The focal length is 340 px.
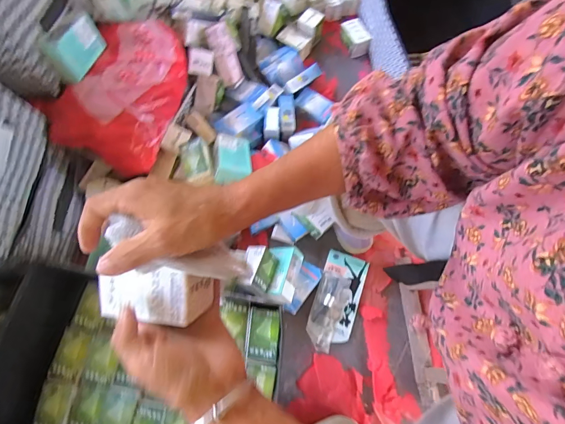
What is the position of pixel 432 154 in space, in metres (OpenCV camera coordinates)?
(0.120, -0.046, 0.273)

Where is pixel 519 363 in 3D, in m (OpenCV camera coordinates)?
(0.148, 0.095, 0.212)

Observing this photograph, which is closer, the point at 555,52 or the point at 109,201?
the point at 555,52

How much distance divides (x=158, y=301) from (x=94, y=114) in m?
0.498

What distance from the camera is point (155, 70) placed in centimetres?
66.1

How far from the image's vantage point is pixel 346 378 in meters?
0.688

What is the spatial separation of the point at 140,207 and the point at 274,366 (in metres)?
0.408

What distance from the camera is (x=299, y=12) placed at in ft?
3.059

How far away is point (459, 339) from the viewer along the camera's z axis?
250 mm

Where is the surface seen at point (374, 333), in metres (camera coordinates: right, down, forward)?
(0.192, 0.254, 0.709)

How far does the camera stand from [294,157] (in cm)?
28.4

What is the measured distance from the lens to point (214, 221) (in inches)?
10.23

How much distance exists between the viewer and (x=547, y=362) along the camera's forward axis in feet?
0.557

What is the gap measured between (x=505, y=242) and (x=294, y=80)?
2.364 feet

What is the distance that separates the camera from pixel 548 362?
0.169m

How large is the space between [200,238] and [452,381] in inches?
8.57

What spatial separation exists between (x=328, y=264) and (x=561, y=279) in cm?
58.5

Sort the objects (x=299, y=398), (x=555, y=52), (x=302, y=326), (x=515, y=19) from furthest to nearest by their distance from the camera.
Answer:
(x=302, y=326) > (x=299, y=398) > (x=515, y=19) > (x=555, y=52)

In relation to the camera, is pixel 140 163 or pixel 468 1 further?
pixel 468 1

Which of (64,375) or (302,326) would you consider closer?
(64,375)

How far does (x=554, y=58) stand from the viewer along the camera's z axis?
180 mm

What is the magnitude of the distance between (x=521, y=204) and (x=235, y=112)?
655mm

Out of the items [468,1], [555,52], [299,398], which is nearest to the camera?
[555,52]
